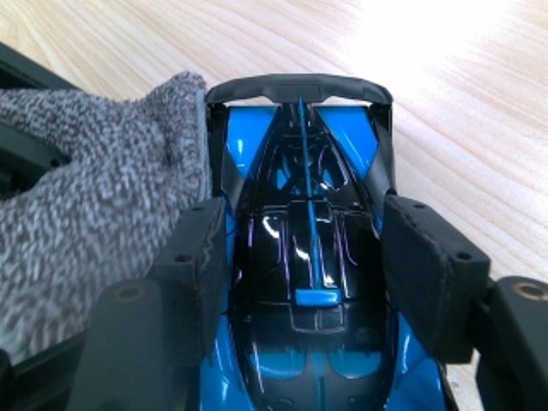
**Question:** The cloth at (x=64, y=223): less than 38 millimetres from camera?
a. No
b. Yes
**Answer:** a

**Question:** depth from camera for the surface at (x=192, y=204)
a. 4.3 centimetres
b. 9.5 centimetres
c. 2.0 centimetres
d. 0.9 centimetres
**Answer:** b

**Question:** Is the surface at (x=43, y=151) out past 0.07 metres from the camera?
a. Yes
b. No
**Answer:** a

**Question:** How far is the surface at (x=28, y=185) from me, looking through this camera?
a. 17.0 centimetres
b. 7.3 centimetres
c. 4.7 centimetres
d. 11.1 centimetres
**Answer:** d

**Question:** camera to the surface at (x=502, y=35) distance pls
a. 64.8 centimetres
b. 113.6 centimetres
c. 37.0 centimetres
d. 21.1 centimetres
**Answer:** d

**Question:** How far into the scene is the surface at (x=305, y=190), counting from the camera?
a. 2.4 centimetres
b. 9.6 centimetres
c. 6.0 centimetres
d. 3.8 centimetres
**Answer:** b

